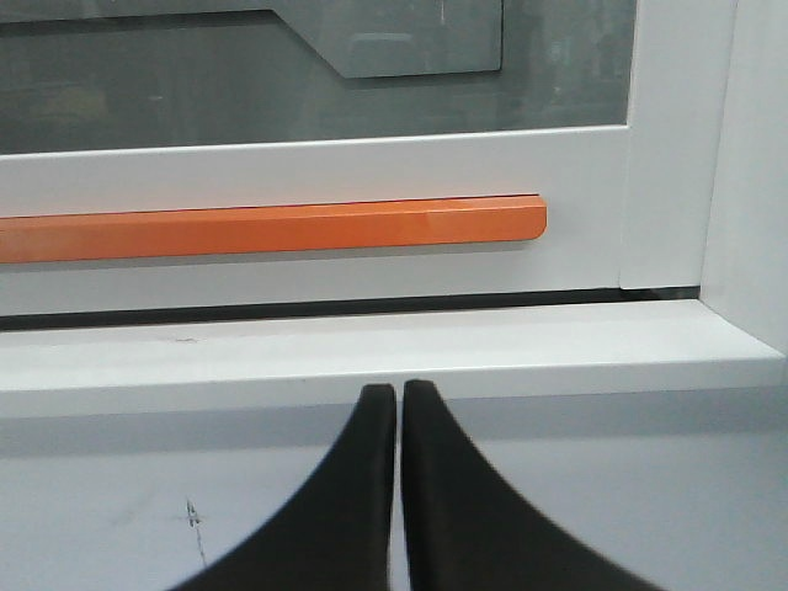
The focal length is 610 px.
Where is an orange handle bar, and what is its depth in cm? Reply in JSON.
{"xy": [271, 228], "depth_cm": 38.1}
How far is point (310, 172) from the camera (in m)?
0.387
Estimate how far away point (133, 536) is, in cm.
42.1
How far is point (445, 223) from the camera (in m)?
0.382
